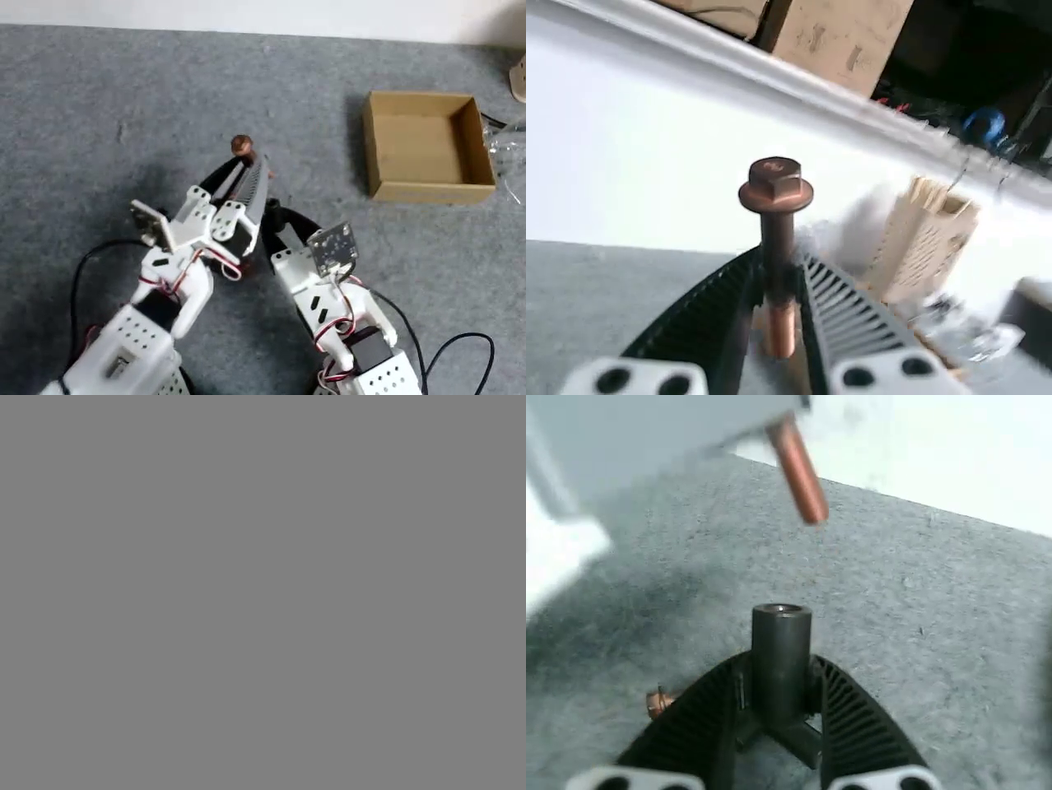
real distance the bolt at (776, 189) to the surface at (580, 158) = 14.3 inches.
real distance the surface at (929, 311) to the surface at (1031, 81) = 31.7 inches.
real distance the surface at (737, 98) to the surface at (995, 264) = 34.8 inches.
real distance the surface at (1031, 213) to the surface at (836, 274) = 43.2 inches.
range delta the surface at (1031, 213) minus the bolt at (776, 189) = 35.4 inches.
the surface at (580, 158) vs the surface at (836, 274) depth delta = 11.1 inches.
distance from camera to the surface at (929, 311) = 21.2 inches.
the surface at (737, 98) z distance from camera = 18.0 inches.
